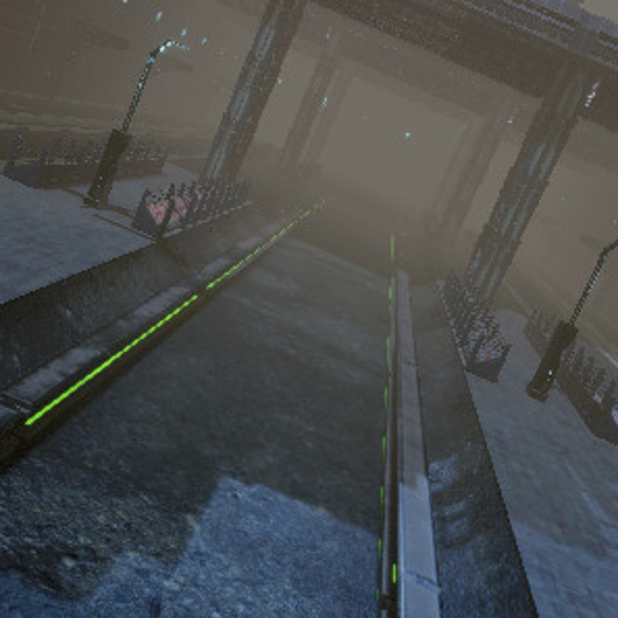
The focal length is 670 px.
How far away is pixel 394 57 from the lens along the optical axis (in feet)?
153

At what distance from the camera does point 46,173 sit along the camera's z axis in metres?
20.6

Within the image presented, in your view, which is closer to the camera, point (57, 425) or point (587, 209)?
point (57, 425)

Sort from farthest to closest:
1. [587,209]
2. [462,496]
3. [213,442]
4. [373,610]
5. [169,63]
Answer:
[587,209]
[169,63]
[462,496]
[213,442]
[373,610]

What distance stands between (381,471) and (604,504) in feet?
16.4

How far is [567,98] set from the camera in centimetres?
3034

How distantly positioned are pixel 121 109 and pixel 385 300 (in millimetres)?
28844

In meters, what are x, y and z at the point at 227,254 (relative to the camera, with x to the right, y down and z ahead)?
(-2.77, -2.02, 23.46)

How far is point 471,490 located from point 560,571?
296 centimetres

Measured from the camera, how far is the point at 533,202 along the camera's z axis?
96.0 feet

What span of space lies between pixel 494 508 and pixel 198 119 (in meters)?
60.0

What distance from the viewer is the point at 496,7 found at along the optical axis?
26.6 meters

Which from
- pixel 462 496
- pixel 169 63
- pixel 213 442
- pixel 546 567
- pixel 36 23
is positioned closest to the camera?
pixel 546 567

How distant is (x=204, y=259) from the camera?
23.8 meters

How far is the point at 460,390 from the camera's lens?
63.5ft

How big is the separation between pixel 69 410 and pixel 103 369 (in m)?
1.60

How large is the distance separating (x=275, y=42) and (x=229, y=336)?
16547mm

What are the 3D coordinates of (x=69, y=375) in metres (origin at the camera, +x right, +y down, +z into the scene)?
(-4.03, 1.03, 12.00)

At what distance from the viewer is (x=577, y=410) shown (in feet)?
69.3

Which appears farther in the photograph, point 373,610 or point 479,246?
point 479,246

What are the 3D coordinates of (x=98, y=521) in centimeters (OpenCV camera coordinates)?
(-292, 290, 1020)

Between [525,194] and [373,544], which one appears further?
[525,194]

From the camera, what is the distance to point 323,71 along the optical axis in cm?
4803
